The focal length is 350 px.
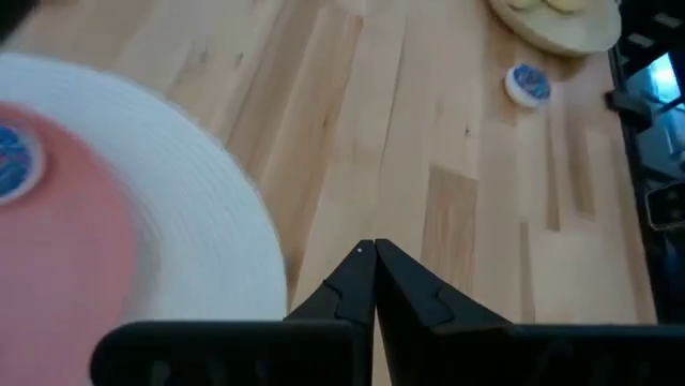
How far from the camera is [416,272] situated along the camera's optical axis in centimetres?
8.1

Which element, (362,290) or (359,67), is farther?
(359,67)

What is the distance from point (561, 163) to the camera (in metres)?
0.35

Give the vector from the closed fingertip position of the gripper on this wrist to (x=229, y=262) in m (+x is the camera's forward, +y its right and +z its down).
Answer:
(0.116, -0.085, 0.023)

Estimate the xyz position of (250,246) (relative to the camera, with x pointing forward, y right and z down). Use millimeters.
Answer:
(233, -63, 33)

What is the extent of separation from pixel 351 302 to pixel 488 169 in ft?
0.94

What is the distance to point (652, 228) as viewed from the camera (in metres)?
0.33

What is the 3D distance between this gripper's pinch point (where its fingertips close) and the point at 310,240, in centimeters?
14.3

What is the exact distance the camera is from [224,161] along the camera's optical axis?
0.25 metres

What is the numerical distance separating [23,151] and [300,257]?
0.17 metres

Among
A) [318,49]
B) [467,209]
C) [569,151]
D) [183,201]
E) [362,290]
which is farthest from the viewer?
[569,151]

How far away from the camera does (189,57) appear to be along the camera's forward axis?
0.908 ft

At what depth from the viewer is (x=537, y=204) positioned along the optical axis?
1.044ft

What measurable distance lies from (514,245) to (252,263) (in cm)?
21.6

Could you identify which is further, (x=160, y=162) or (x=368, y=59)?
(x=368, y=59)

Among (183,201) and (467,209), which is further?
(467,209)

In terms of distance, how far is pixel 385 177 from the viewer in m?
0.28

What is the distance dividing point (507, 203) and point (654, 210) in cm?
15.6

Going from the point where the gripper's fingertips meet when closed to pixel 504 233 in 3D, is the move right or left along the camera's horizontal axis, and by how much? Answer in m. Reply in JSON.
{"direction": "right", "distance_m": 0.127}

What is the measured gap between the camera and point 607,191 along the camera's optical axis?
350 mm

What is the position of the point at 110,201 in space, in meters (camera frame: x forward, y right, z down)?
(0.199, -0.135, 0.002)

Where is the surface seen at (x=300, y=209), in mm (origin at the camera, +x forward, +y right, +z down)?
(254, -33, 9)

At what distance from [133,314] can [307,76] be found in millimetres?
220

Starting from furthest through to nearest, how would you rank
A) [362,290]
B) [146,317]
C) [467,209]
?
[467,209] → [146,317] → [362,290]

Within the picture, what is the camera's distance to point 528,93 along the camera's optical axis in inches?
13.69

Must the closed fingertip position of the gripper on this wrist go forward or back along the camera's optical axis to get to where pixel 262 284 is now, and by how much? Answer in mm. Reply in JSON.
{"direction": "forward", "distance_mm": 116}

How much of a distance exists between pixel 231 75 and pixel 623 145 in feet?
1.38
